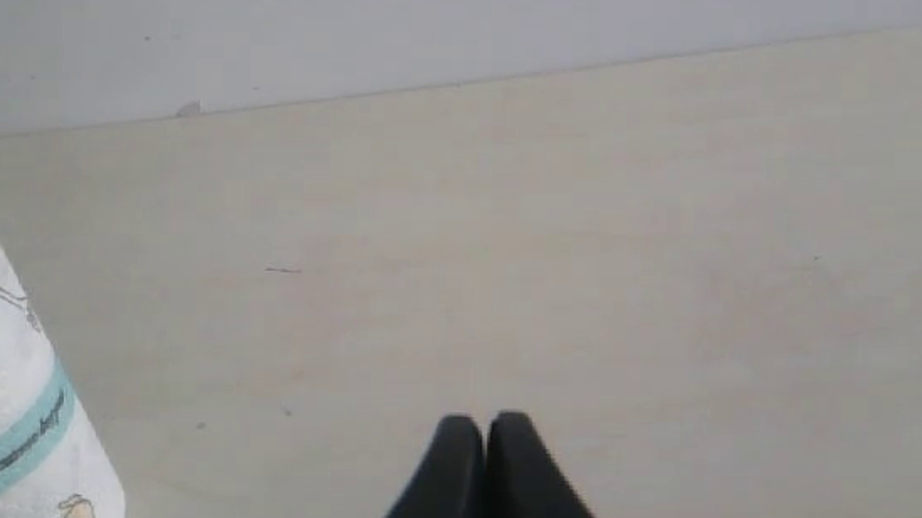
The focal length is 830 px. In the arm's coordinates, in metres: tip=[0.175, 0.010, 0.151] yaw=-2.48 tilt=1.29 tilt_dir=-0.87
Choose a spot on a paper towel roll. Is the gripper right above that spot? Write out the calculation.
Paper towel roll: pixel (39, 490)
Spot straight below the gripper: below the image
Gap right in the image ≈ -0.173 m
Gap up in the image ≈ 0.110 m
Image right, in the arm's axes = (cos(yaw), sin(yaw)) = (cos(-2.48), sin(-2.48)) = (-0.789, -0.614)
Image up, in the arm's axes = (-sin(yaw), cos(yaw)) = (0.614, -0.789)
Move = gap right * image right + gap up * image up = -0.173 * (-0.789, -0.614) + 0.110 * (0.614, -0.789) = (0.204, 0.019) m
Target = tip + move = (0.175, 0.010) + (0.204, 0.019) = (0.379, 0.029) m
Distance to move = sqrt(0.204^2 + 0.019^2) = 0.205 m
Lined up (within 0.02 m)? 0.205 >= 0.02, so no
